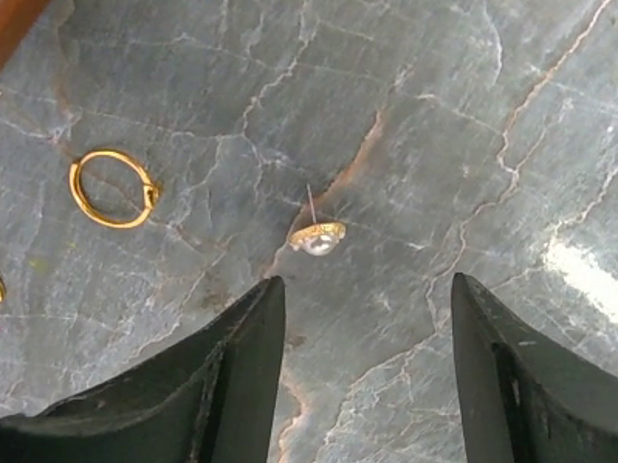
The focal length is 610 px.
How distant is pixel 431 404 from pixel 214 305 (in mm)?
81

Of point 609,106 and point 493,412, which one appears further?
point 609,106

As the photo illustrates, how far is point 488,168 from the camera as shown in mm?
158

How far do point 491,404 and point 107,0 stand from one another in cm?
11.4

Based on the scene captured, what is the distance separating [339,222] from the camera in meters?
0.17

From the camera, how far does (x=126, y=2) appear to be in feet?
0.45

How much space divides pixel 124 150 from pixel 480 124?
0.09 m

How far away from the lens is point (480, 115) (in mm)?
151

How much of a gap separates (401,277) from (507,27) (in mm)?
75

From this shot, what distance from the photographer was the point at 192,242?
6.60 inches

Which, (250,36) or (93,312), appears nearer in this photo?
(250,36)

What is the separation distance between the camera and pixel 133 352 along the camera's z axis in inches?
7.35

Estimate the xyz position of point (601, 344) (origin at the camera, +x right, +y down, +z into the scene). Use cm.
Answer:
(9.7, 3.8, 19.3)

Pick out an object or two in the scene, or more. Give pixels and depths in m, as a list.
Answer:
- small pale stud earring [315,239]: 0.167 m

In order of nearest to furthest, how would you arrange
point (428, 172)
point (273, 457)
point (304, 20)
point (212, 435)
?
point (212, 435) < point (304, 20) < point (428, 172) < point (273, 457)

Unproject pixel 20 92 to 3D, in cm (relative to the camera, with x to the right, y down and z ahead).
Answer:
(-6.6, -3.2, 14.6)

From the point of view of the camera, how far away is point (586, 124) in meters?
0.15

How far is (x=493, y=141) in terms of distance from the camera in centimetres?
15.5
